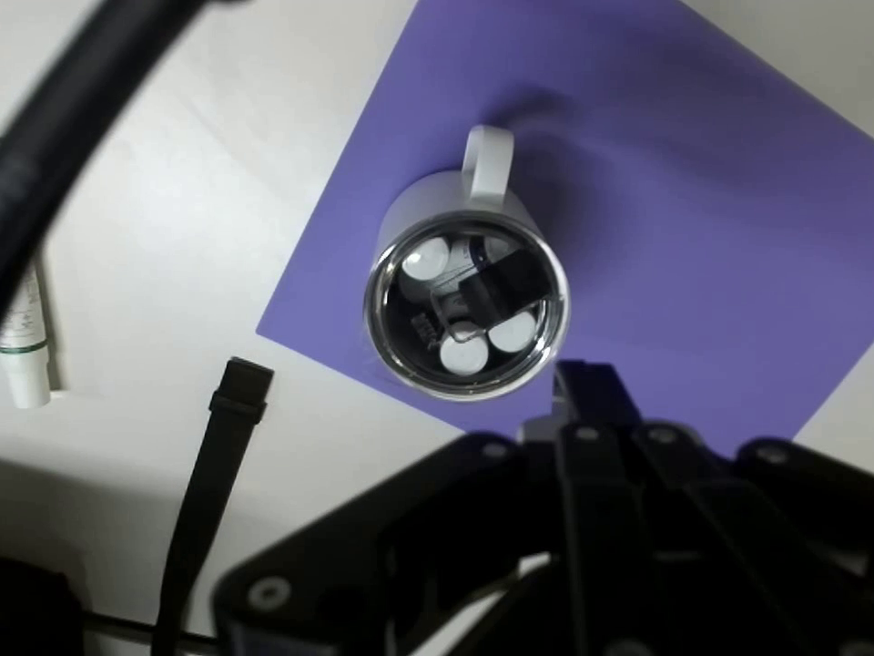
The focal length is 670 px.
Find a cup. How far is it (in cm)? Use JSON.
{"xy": [458, 224], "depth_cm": 27.0}
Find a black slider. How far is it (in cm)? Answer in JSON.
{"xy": [506, 285], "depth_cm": 28.3}
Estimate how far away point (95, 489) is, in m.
0.418
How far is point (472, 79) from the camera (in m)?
0.332
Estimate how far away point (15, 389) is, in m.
0.366
